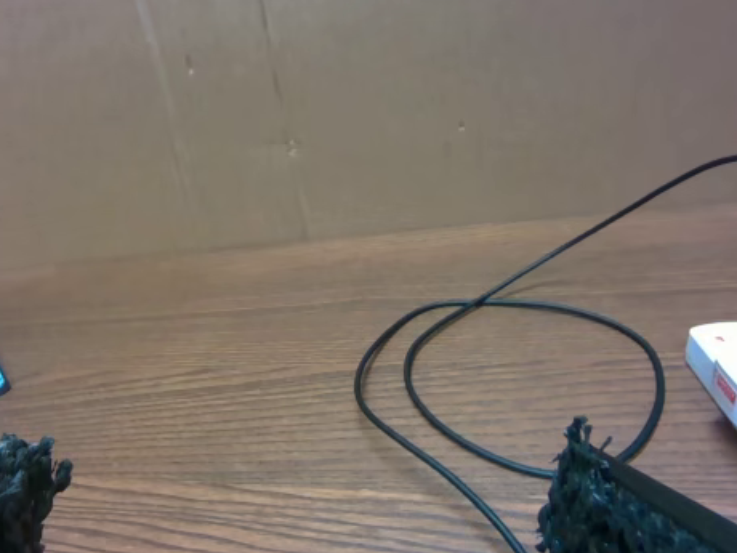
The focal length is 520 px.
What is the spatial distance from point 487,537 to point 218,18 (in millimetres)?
541

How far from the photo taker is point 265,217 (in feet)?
2.120

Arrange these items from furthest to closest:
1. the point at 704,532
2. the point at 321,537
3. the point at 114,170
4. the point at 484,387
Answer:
the point at 114,170 → the point at 484,387 → the point at 321,537 → the point at 704,532

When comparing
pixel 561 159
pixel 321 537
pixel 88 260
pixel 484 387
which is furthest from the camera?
pixel 88 260

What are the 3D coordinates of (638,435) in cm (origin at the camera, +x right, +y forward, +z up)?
(15.7, 32.4, -9.3)

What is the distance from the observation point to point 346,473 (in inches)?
12.65

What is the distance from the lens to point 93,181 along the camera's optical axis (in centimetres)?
64.6

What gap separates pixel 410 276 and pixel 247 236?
0.792ft

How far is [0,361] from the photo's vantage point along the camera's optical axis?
1.603 feet

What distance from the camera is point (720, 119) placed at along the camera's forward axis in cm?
55.1

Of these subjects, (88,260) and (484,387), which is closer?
(484,387)

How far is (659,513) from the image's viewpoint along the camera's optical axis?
74 mm

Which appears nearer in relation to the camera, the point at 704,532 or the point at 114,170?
the point at 704,532

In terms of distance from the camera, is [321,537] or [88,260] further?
[88,260]

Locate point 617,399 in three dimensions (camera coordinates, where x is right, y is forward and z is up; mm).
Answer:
(158, 352, -79)

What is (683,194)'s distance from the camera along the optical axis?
595 mm

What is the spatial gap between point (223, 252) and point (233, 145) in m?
0.139

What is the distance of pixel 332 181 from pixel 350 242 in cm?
7.5

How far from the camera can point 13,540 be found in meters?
0.077

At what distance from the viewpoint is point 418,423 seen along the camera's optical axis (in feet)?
1.154

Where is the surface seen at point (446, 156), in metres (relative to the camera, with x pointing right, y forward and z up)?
(0.084, 0.591, 0.133)

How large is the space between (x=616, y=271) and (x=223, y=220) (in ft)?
1.451

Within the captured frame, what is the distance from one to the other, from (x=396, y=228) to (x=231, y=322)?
0.240 m
